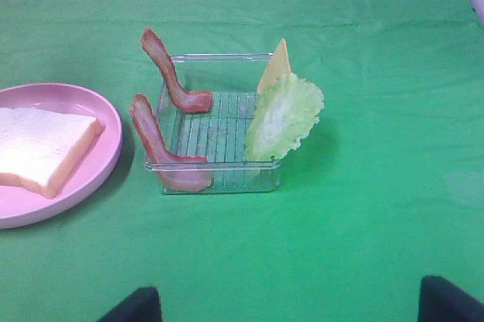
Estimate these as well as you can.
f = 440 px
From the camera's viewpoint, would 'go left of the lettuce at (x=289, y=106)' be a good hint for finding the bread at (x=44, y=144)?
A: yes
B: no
A: yes
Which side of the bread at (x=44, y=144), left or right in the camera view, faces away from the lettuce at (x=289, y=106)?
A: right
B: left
B: left
